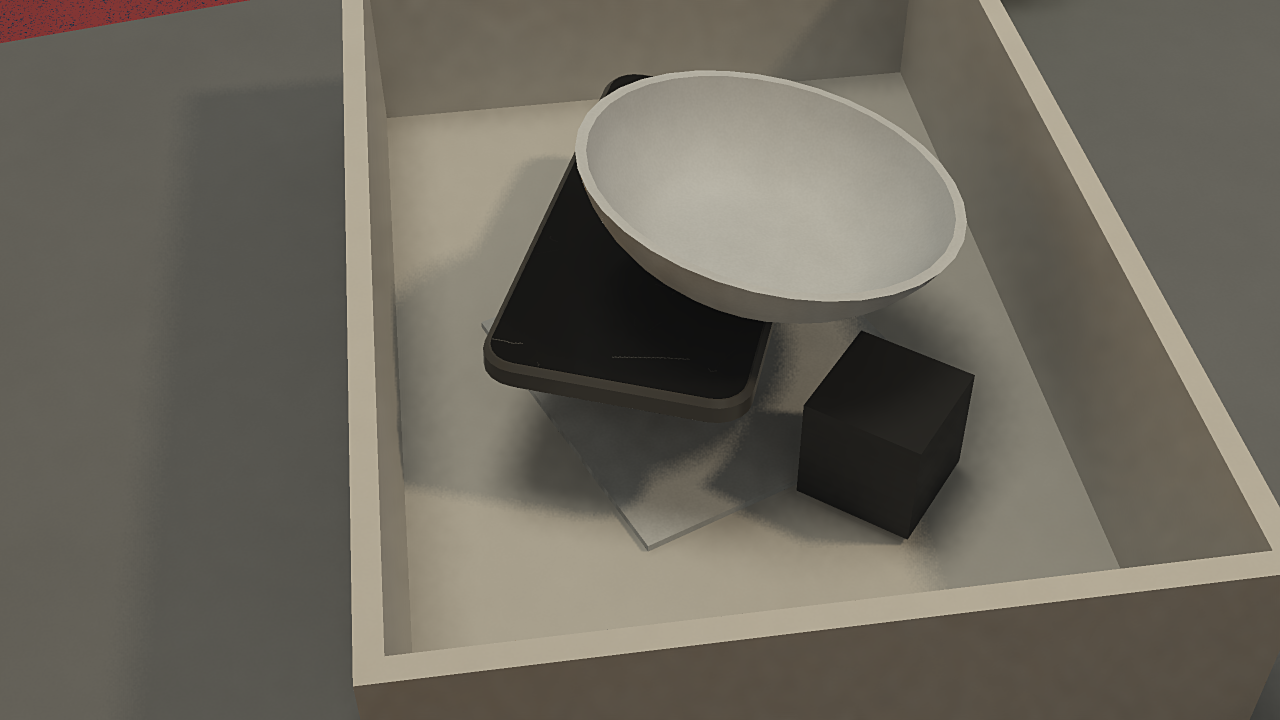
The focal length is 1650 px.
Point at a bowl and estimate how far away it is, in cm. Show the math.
Position in the image: (768, 195)
Edges: (575, 144), (957, 253)
Size in the image = √((957 − 575)² + (253 − 144)²) = 397 px
True size ≈ 10.5 cm
Distance from the camera = focal length × true size ÷ size in the image = 1650 × 10.5 ÷ 397 = 43.6 cm
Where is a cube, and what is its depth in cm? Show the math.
Position in the image: (883, 433)
Edges: (846, 512), (917, 352)
Size in the image = √((917 − 846)² + (512 − 352)²) = 175 px
True size ≈ 4.7 cm
Distance from the camera = focal length × true size ÷ size in the image = 1650 × 4.7 ÷ 175 = 44.3 cm
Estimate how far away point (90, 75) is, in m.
0.613
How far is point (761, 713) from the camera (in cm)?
35.3
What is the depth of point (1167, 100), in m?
0.594
